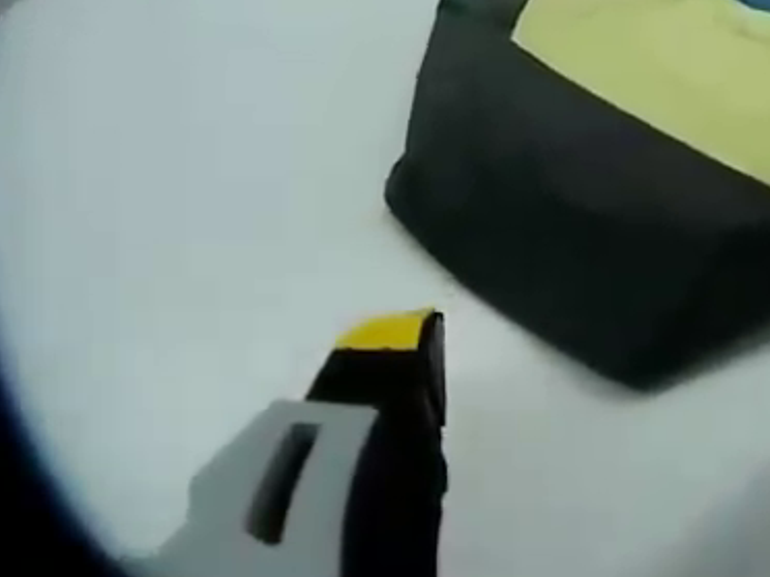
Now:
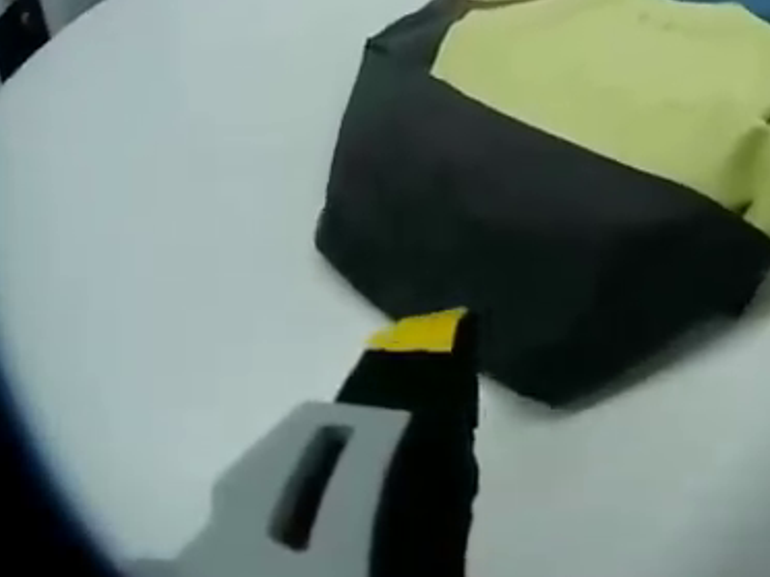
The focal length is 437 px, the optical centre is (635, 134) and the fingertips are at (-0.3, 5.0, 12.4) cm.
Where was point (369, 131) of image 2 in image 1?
[448, 89]
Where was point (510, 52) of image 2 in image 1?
[591, 32]
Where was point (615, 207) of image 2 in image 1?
[708, 201]
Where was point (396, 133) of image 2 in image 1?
[477, 95]
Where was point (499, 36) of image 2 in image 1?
[580, 14]
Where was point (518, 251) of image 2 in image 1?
[609, 232]
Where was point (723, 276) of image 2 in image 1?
out of view
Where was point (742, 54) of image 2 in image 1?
out of view
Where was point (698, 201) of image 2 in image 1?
out of view
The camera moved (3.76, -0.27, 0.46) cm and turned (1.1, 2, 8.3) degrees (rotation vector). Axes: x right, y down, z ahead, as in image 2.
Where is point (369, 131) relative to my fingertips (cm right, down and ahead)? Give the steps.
In image 1: (448, 89)
Lens distortion: too large to triangulate
Depth ≈ 21.9 cm
Right of the camera ≈ -15.4 cm
Down from the camera ≈ -0.2 cm
Offset = (right, down, depth) - fingertips = (-15.4, -0.2, 21.9) - (-0.3, 5.0, 12.4) = (-15.1, -5.2, 9.5) cm
Between the fingers? no
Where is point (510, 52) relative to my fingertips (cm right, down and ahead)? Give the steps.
In image 1: (591, 32)
Lens distortion: too large to triangulate
Depth ≈ 30.0 cm
Right of the camera ≈ -9.0 cm
Down from the camera ≈ -5.9 cm
Offset = (right, down, depth) - fingertips = (-9.0, -5.9, 30.0) - (-0.3, 5.0, 12.4) = (-8.7, -10.9, 17.6) cm
Between the fingers? no
